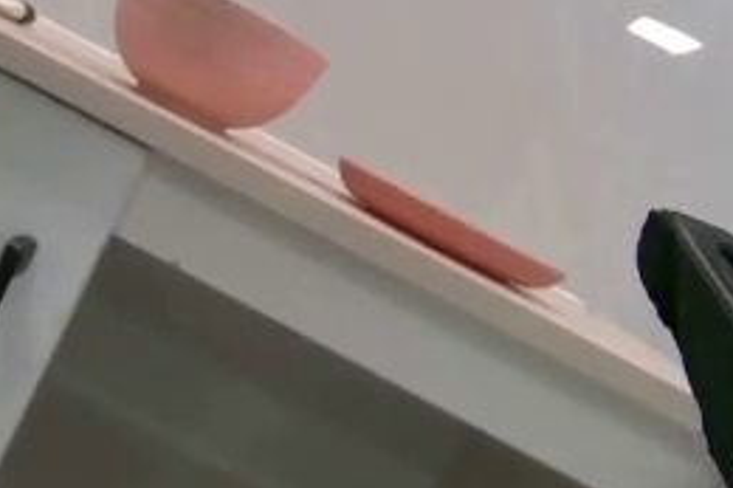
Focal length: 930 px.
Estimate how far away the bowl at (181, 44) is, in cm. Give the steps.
True size: about 12.5 cm
Edges: (118, 13), (297, 103)
Apparent size = sqrt((297 - 118)^2 + (103 - 13)^2) = 200 px
Distance from the camera = focal length * true size / apparent size = 930 * 12.5 / 200 = 58.1 cm
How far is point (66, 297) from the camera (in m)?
0.529
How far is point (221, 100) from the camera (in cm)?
57.0
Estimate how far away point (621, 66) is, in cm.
104.6
